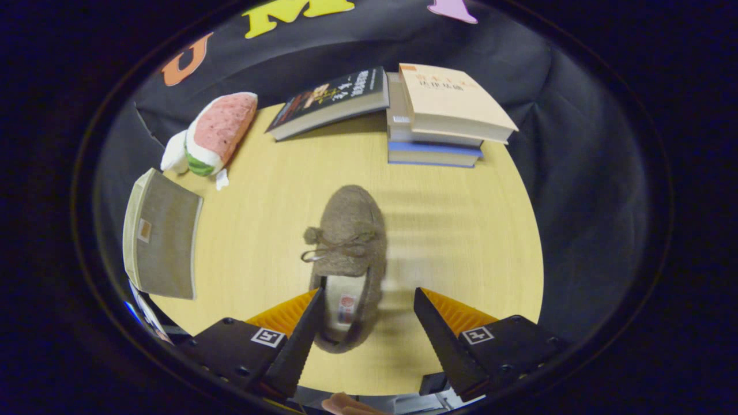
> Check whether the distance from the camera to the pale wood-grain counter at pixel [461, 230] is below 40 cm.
yes
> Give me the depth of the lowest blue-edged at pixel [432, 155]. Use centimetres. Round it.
29 cm
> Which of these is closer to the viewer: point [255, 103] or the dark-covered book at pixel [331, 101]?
the dark-covered book at pixel [331, 101]
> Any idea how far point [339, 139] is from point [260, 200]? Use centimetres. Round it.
20 cm
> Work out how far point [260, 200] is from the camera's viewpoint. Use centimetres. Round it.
29 cm
